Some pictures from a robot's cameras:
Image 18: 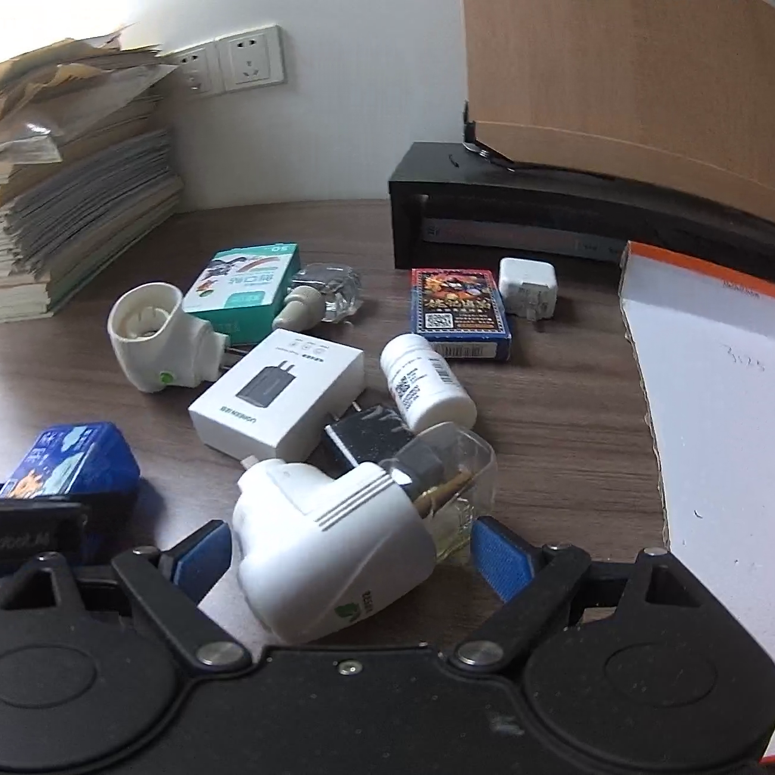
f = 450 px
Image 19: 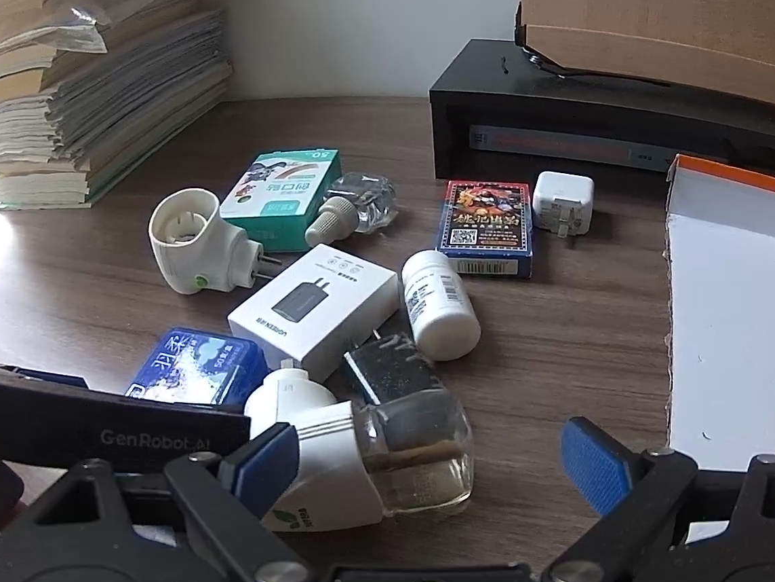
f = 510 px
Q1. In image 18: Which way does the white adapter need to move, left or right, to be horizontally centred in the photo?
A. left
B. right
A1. B. right

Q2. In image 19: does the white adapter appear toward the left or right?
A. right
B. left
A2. A. right

